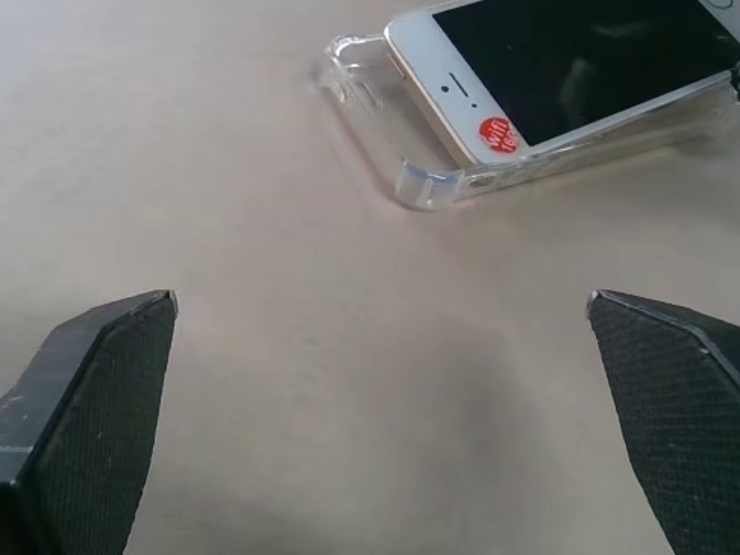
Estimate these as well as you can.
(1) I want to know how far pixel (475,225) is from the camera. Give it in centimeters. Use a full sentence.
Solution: The camera is separated from pixel (475,225) by 15cm.
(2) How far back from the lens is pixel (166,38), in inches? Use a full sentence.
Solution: From the lens, pixel (166,38) is about 6in away.
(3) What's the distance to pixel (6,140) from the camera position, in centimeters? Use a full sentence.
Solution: The estimated depth of pixel (6,140) from the camera is 14cm.
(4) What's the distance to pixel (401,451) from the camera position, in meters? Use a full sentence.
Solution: The z-distance from the camera to pixel (401,451) is 0.11m.
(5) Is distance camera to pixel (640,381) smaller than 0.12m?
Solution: Yes
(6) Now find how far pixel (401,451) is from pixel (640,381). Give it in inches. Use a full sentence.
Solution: The direct distance between pixel (640,381) and pixel (401,451) works out to 2in.
